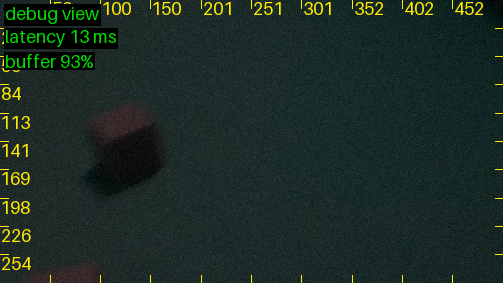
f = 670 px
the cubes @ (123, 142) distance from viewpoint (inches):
15.0
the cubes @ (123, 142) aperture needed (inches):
1.6
